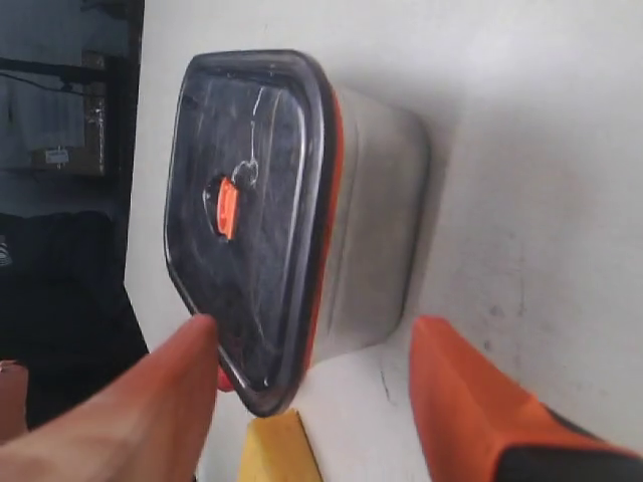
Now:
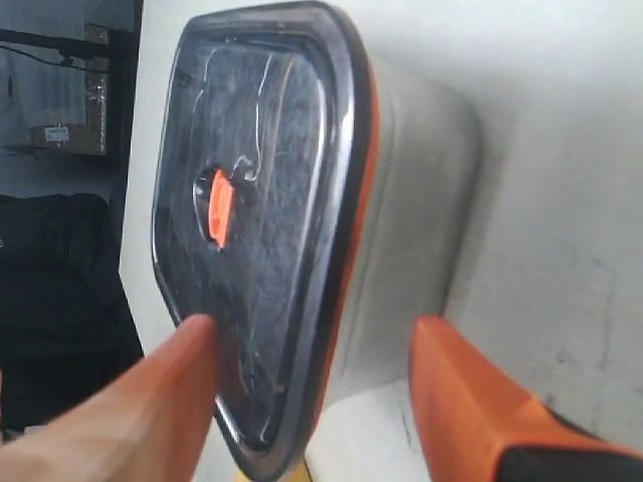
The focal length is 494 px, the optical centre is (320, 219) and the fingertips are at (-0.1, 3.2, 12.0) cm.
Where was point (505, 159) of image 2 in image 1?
[447, 161]
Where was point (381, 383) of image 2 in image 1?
[362, 346]
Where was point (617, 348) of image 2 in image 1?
[529, 299]
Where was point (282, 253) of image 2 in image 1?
[278, 236]
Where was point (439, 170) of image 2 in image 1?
[396, 172]
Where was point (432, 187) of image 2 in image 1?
[392, 185]
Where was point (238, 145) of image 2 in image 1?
[240, 157]
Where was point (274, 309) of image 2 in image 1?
[273, 280]
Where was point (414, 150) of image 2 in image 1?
[375, 157]
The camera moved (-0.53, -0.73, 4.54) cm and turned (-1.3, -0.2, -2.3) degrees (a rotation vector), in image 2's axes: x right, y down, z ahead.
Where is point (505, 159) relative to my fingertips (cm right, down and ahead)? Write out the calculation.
In image 1: (447, 161)
Lens distortion: small
Corrected for the turn = (447, 161) rotated by (1.3, 0.2, 2.3) degrees = (452, 155)
Parallax in x = 452 - 505 = -53 px
Pixels from centre = 452 - 320 = 132 px
Depth = (focal length × move right - pixels from centre × move ahead) / parallax = (494 × (-0.53) - 132 × 4.54) / (-53) = (-261.82 - 599.28) / (-53) = -861.1 / (-53) = 16.2 cm
Right of the camera = (x - centre x) × depth / focal length = (505 - 320) × 16.2 / 494 = 6.1 cm
Down from the camera = (y - centre y) × depth / focal length = (159 - 219) × 16.2 / 494 = -2.0 cm
Offset = (right, down, depth) - fingertips = (6.1, -2.0, 16.2) - (-0.1, 3.2, 12.0) = (6.2, -5.2, 4.2) cm
Between the fingers? no
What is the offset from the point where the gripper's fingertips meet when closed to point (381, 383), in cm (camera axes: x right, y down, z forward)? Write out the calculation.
In image 1: (362, 346)
Lens distortion: small
Corrected for the turn = (362, 346) rotated by (1.3, 0.2, 2.3) degrees = (359, 336)
Parallax in y = 336 - 383 = -47 px
Pixels from centre = 336 - 219 = 117 px
Depth = (focal length × move down - pixels from centre × move ahead) / parallax = (494 × (-0.73) - 117 × 4.54) / (-47) = (-360.62 - 531.18) / (-47) = -891.8 / (-47) = 19.0 cm
Right of the camera = (x - centre x) × depth / focal length = (381 - 320) × 19.0 / 494 = 2.3 cm
Down from the camera = (y - centre y) × depth / focal length = (383 - 219) × 19.0 / 494 = 6.3 cm
Offset = (right, down, depth) - fingertips = (2.3, 6.3, 19.0) - (-0.1, 3.2, 12.0) = (2.4, 3.1, 7.0) cm
Between the fingers? no
